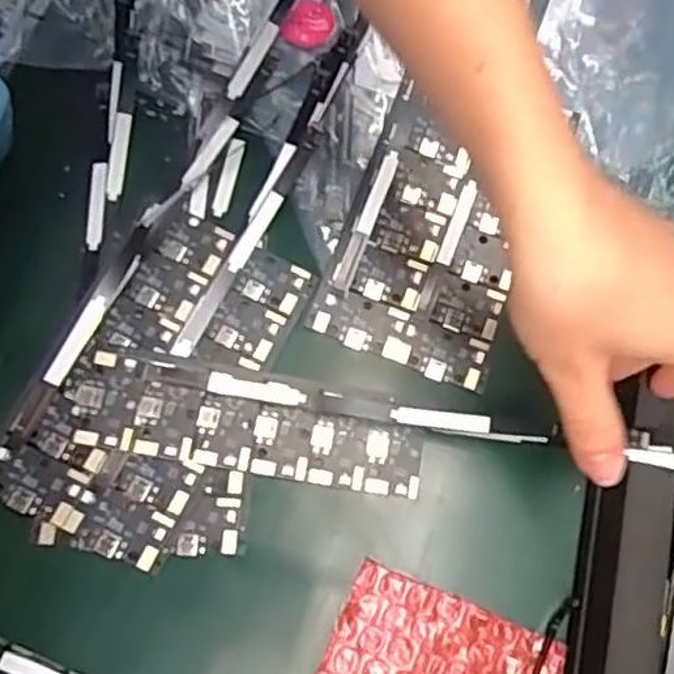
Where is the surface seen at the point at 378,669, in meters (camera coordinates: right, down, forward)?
(0.015, 0.122, 0.285)

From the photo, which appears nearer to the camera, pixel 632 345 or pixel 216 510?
pixel 632 345

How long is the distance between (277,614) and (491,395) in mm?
120

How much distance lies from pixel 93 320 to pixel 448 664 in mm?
189

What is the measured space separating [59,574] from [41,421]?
0.057m

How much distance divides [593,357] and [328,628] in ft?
0.468

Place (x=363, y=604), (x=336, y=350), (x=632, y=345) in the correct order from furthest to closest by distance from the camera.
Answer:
(x=336, y=350) > (x=363, y=604) > (x=632, y=345)

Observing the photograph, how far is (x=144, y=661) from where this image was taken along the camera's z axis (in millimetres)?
285

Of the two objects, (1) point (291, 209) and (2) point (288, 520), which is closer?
(2) point (288, 520)

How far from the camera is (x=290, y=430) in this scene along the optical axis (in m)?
0.305

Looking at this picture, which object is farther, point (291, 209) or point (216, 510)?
point (291, 209)

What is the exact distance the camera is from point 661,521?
273 mm

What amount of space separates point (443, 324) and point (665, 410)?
9.3 centimetres

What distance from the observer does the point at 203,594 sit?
292mm

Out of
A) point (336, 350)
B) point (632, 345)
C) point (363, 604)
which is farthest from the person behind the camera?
point (336, 350)

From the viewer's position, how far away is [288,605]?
0.291m

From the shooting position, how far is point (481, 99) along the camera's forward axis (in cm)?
20.3

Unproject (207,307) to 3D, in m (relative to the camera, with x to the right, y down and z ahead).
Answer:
(-0.053, -0.012, 0.318)

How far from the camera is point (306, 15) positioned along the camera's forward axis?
345 millimetres

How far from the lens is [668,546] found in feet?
0.896

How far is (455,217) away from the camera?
1.076 feet

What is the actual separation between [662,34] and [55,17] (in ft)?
0.914

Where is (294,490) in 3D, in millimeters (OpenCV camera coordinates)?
(-16, 59, 301)
